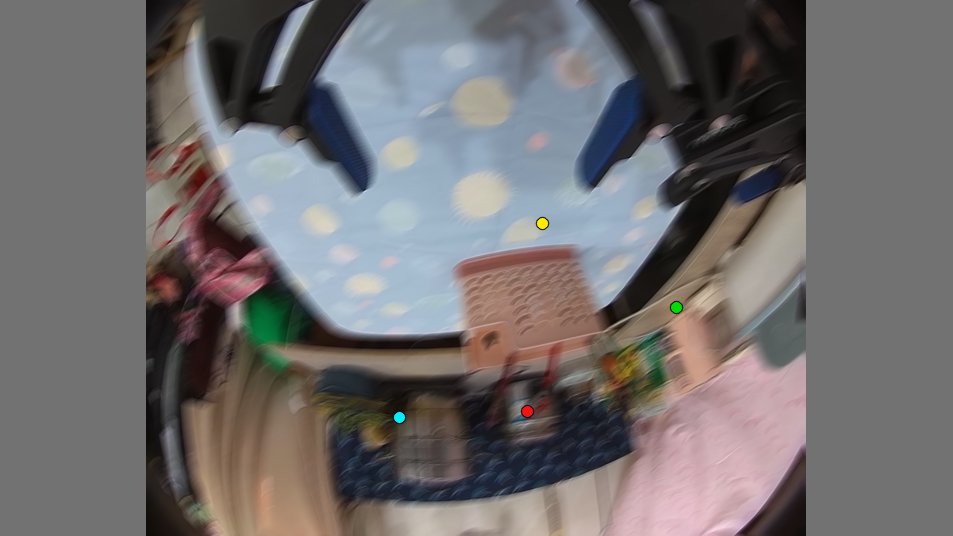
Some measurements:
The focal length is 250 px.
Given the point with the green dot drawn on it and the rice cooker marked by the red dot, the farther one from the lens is the rice cooker marked by the red dot.
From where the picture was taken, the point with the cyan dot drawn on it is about 69.5cm away.
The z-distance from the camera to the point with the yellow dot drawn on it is 32.9cm.
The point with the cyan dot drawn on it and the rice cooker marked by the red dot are 43.6cm apart.
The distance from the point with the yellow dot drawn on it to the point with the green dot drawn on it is 52.3cm.
